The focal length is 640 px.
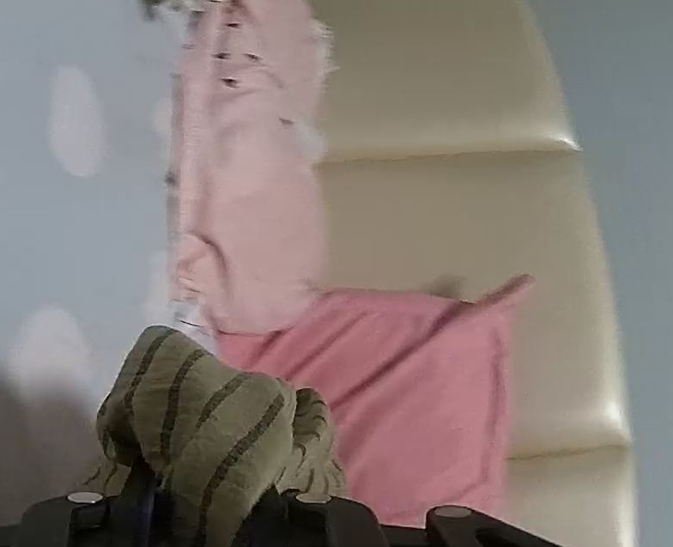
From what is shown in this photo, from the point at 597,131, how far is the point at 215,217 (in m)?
0.84

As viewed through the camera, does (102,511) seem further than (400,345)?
No

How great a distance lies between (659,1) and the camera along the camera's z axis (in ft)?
4.10

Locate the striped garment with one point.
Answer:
[209, 425]

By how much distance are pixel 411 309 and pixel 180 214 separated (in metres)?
0.34

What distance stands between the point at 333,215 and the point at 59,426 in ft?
2.07

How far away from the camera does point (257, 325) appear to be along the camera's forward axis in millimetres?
633

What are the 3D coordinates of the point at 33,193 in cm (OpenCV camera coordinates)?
(-14.4, -4.1, 28.5)

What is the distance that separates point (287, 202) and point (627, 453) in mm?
569

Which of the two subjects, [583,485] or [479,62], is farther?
[479,62]

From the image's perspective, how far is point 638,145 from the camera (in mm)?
1085

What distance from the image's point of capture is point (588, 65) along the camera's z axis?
3.832 ft

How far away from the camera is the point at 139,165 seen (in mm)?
436

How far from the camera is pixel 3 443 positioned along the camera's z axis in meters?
0.24

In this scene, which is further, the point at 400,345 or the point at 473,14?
the point at 473,14

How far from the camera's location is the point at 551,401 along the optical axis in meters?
0.80

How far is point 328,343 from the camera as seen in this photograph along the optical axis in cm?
70.4

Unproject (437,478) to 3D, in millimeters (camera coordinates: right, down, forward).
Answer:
(116, 221, 678)
